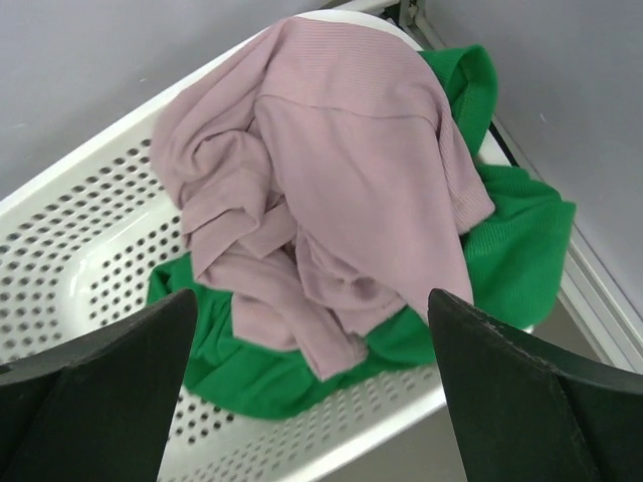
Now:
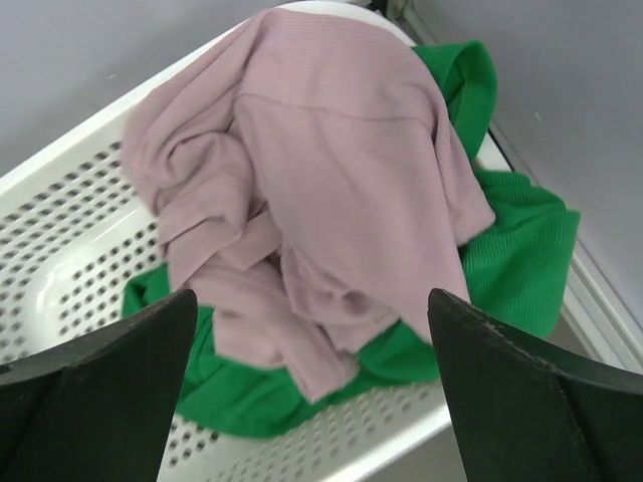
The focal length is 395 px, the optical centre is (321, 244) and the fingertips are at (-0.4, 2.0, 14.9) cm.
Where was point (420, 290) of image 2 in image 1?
[424, 277]
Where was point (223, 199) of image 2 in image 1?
[243, 192]
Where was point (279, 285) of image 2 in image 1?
[294, 272]
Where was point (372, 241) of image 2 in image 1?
[380, 230]
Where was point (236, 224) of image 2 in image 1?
[255, 215]
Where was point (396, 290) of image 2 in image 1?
[402, 277]
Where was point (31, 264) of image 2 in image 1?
[65, 253]
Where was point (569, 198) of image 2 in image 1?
[566, 191]
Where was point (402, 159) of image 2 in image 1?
[408, 154]
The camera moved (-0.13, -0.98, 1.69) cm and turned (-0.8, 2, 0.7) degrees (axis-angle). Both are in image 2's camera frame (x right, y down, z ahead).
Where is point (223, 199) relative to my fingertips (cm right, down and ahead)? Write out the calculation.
Same point in image 1: (243, 192)
Lens distortion: small
Corrected for the turn = (243, 192) rotated by (0.8, -2, -0.7) degrees = (228, 187)
Shift in y = 187 - 199 = -12 px
Pixels from centre = 187 - 244 = -57 px
Depth = (focal length * move down - pixels from centre * move ahead) / shift = (395 * (-0.98) - (-57) * 1.69) / (-12) = (-387.1 - (-96.33)) / (-12) = -290.77 / (-12) = 24.2 cm
Right of the camera = (x - centre x) * depth / focal length = (223 - 321) * 24.2 / 395 = -6.0 cm
Down from the camera = (y - centre y) * depth / focal length = (199 - 244) * 24.2 / 395 = -2.8 cm
Offset = (right, down, depth) - fingertips = (-6.0, -2.8, 24.2) - (-0.4, 2.0, 14.9) = (-5.6, -4.8, 9.3) cm
Between the fingers? no
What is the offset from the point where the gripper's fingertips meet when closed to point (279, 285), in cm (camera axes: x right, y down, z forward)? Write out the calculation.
Same point in image 1: (294, 272)
Lens distortion: small
Corrected for the turn = (294, 272) rotated by (0.8, -2, -0.7) degrees = (280, 267)
Shift in y = 267 - 285 = -18 px
Pixels from centre = 267 - 244 = 23 px
Depth = (focal length * move down - pixels from centre * move ahead) / shift = (395 * (-0.98) - 23 * 1.69) / (-18) = (-387.1 - 38.87) / (-18) = -425.97 / (-18) = 23.7 cm
Right of the camera = (x - centre x) * depth / focal length = (279 - 321) * 23.7 / 395 = -2.5 cm
Down from the camera = (y - centre y) * depth / focal length = (285 - 244) * 23.7 / 395 = 2.5 cm
Offset = (right, down, depth) - fingertips = (-2.5, 2.5, 23.7) - (-0.4, 2.0, 14.9) = (-2.1, 0.5, 8.8) cm
Between the fingers? no
